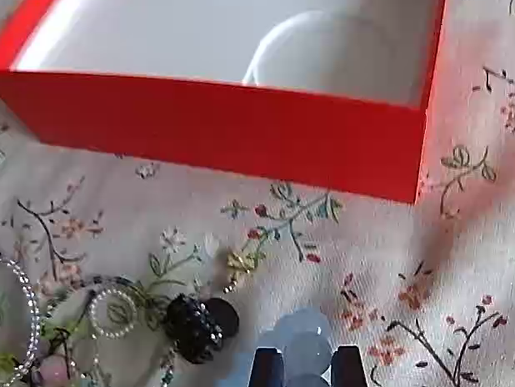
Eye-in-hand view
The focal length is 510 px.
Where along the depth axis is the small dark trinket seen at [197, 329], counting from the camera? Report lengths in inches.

6.6

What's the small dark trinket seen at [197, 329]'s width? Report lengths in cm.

2.3

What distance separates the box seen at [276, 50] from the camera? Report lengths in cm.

18.4

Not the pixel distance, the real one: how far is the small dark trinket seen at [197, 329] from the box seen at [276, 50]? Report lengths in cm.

10.5

